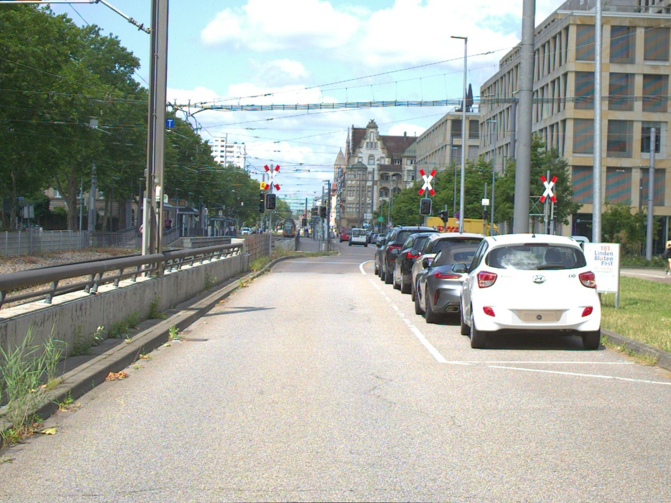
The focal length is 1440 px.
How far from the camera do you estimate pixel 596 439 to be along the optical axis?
10.8m

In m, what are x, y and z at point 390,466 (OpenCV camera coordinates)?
(0.36, 1.40, 9.43)

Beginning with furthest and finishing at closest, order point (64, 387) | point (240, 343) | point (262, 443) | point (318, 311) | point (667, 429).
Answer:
point (318, 311) → point (240, 343) → point (64, 387) → point (667, 429) → point (262, 443)

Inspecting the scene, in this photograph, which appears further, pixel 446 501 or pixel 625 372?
pixel 625 372

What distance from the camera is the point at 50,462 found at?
9.40 m

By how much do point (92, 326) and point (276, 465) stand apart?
6620mm

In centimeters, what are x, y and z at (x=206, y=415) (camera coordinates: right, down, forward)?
(-106, 135, 1191)

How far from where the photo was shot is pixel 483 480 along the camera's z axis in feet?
29.3

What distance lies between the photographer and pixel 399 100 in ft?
192

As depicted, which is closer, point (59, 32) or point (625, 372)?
point (625, 372)

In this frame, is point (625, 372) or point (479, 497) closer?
point (479, 497)

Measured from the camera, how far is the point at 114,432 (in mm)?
10965

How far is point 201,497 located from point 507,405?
5069 mm

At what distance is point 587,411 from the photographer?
1254 centimetres

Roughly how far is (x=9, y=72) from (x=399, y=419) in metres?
64.3

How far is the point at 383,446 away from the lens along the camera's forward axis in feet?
34.1

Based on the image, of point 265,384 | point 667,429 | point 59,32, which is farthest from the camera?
point 59,32

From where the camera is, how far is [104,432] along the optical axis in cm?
1099

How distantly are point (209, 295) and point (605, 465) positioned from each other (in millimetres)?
20598

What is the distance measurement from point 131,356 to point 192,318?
6766 mm

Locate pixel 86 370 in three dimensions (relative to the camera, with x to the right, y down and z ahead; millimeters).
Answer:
(-2476, 1178, 14249)

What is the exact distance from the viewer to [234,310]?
89.5ft

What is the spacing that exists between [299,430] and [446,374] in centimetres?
473
